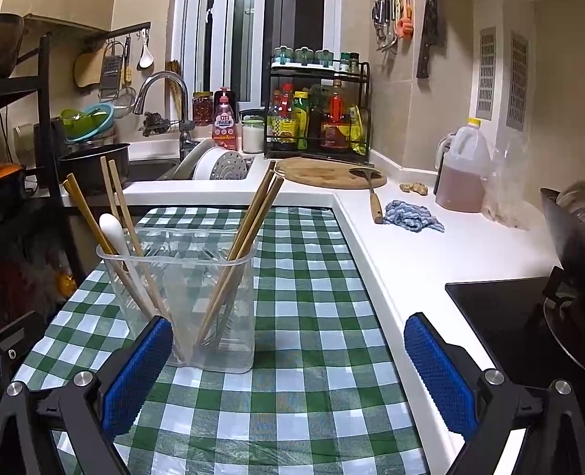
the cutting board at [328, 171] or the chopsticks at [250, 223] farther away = The cutting board
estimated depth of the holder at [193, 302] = 24.7 centimeters
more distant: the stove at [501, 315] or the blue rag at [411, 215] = The blue rag
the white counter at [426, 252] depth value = 45.5 centimeters
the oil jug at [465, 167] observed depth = 60.9 centimeters
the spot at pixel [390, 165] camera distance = 85.6 centimeters
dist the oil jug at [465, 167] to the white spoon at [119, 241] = 72.7 centimeters
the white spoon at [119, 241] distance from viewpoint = 23.8 centimeters
